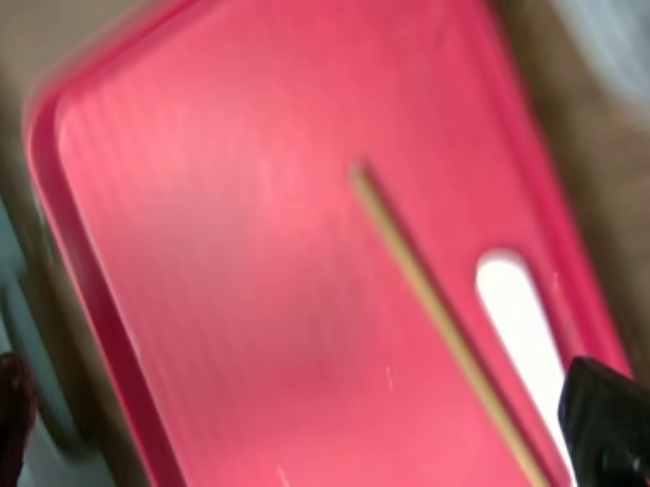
How far ahead, along the approach direction, is the chopstick from the gripper fingers? Measure in cm. It's 16.9 cm.
Right or left: which way to slide the gripper toward the chopstick? Right.
